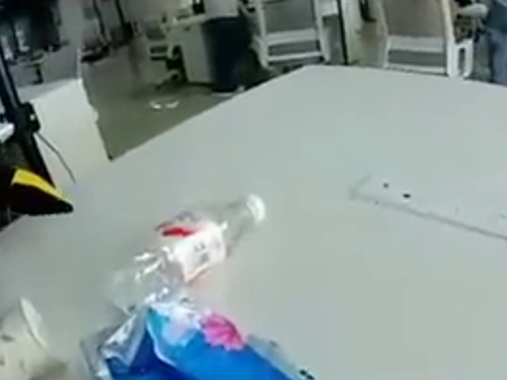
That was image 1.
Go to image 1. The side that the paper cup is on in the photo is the left.
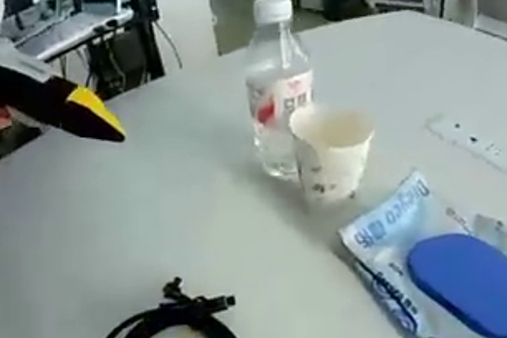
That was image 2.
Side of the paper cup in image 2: right.
